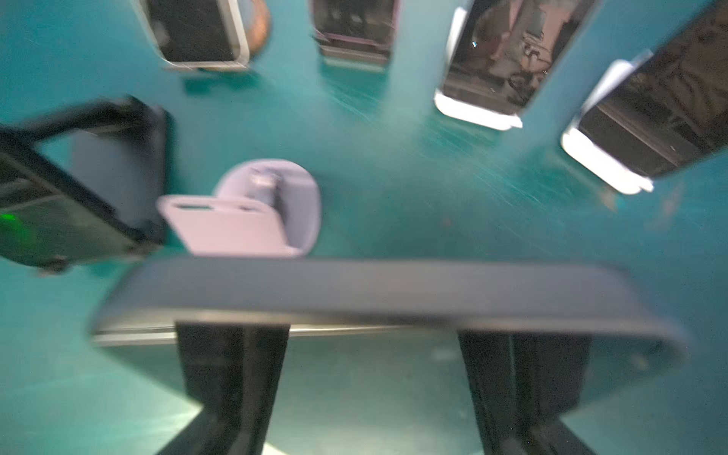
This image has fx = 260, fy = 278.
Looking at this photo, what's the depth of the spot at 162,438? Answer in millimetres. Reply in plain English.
Estimated at 163 millimetres.
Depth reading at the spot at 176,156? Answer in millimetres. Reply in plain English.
It's roughly 213 millimetres from the lens.
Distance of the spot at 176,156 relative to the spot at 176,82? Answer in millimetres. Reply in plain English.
Close to 73 millimetres.
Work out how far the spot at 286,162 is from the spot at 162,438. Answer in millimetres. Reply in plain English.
It comes to 193 millimetres.
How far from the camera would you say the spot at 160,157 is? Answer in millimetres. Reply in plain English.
Estimated at 208 millimetres.
